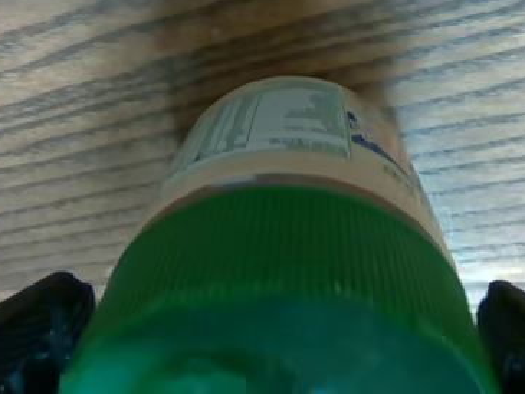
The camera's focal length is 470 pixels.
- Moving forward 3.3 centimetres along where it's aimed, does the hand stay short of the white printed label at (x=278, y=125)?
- no
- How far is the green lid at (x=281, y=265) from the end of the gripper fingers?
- 0.038 metres away.
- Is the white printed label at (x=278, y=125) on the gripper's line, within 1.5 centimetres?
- no
